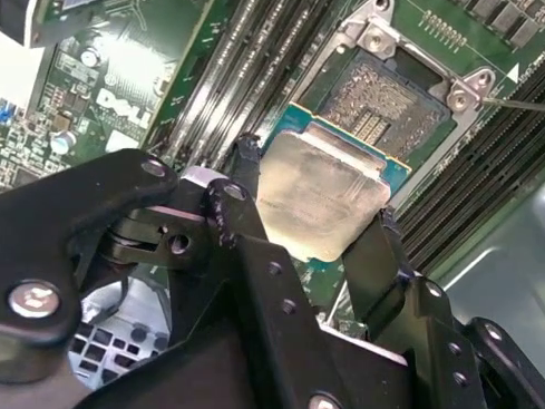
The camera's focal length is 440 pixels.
measured distance pixel 370,187 to the cpu at 322,193 (mm): 15
sensor-to-pixel 429,391 distance (mm): 77
closer one (pixel 368,375, the cpu at 322,193): pixel 368,375
farther one between pixel 488,158 and pixel 370,187: pixel 488,158
pixel 368,375 ↔ pixel 185,145 distance (mm): 153
distance camera to pixel 169,204 (mm): 106
pixel 469,165 camera depth (mm): 212
